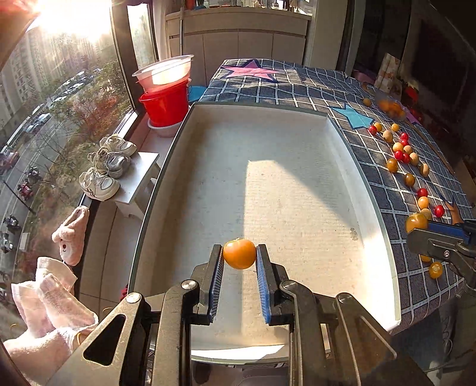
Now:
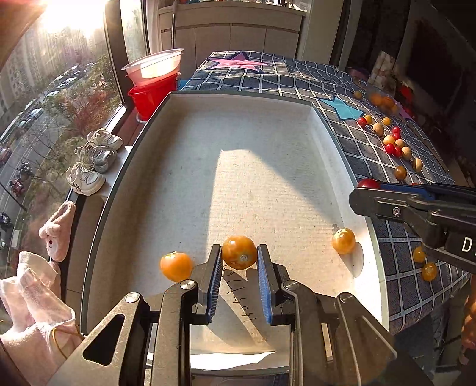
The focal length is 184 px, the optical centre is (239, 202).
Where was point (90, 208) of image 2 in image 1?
[104, 213]
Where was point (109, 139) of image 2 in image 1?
[122, 145]
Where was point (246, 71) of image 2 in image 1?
[261, 80]
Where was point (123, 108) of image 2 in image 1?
[135, 114]
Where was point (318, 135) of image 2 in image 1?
[335, 145]
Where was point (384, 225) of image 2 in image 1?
[395, 228]
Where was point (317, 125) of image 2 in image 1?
[333, 135]
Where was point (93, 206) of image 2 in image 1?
[107, 211]
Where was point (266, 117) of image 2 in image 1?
[286, 128]
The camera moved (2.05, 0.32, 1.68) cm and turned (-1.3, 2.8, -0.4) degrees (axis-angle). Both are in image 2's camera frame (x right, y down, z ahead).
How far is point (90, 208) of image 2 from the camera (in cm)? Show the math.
Same point in image 1: (104, 213)
Lens distortion: too large to triangulate
Depth ≈ 63.8 cm
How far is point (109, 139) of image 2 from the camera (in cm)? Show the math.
Same point in image 1: (122, 145)
Lens distortion: too large to triangulate
Depth ≈ 65.2 cm
